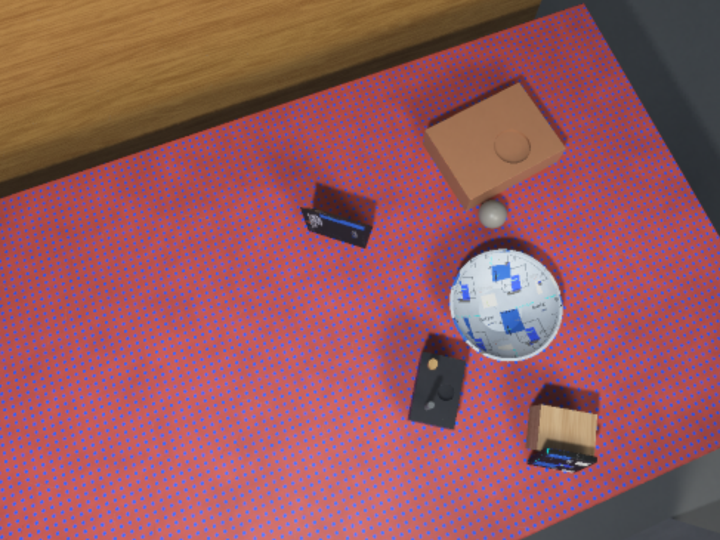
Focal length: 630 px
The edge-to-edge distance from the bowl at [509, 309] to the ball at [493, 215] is 4 centimetres.
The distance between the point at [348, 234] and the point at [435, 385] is 22 centimetres.
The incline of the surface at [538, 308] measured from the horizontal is 42 degrees.
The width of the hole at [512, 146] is 5 centimetres.
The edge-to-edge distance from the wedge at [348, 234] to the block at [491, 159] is 13 centimetres.
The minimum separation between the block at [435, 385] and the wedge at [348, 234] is 16 centimetres.
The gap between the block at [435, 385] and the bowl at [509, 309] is 2 centimetres.
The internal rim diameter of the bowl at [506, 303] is 14 centimetres.
